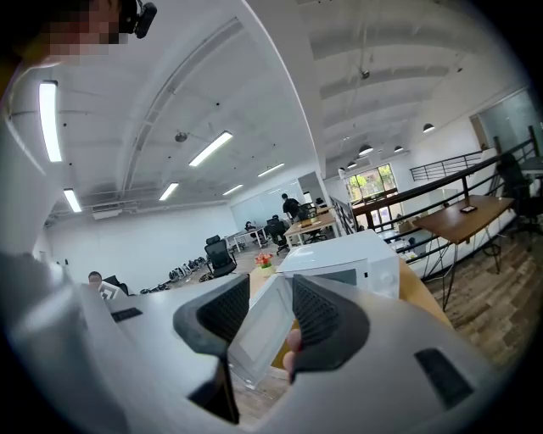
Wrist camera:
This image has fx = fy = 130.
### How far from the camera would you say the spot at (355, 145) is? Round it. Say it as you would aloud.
four hundred sixty-four centimetres

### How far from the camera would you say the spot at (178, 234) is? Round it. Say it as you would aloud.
four hundred sixteen centimetres

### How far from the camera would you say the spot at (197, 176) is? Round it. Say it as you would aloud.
four hundred twenty-seven centimetres

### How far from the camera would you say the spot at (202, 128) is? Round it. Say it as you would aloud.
two hundred thirty-eight centimetres

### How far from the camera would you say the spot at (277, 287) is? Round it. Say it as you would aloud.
forty-six centimetres

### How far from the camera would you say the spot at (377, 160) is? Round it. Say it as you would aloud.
four hundred fifty-two centimetres

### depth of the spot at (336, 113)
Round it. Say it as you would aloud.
two hundred eighty-two centimetres

